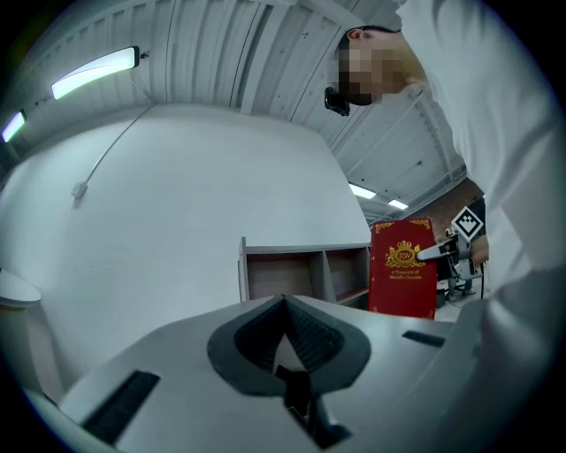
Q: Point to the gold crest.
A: (404,256)
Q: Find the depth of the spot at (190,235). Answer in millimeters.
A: 485
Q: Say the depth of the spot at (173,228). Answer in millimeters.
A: 467
